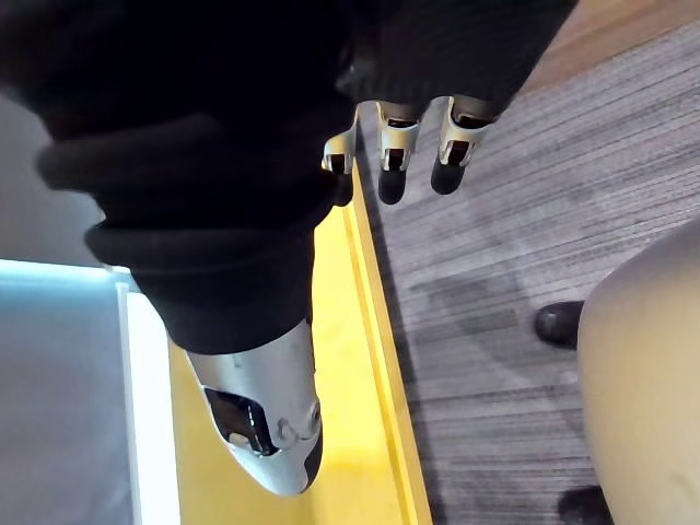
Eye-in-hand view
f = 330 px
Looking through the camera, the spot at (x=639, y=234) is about 19.1 in away.
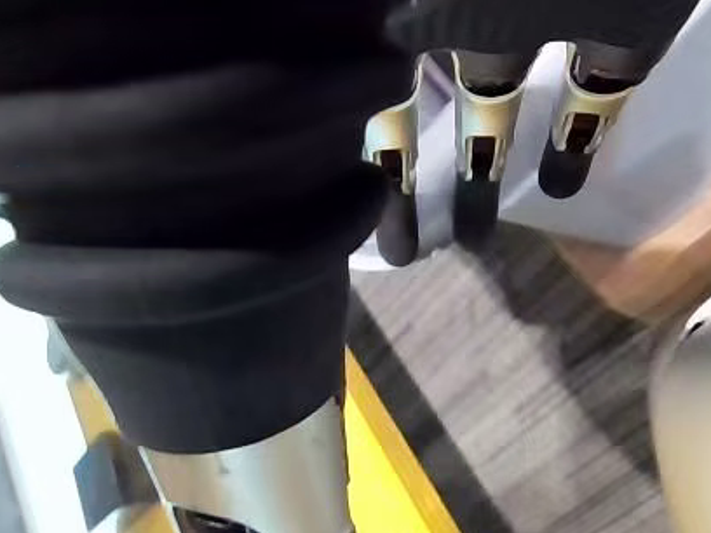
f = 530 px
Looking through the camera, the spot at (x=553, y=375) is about 23.4 in away.
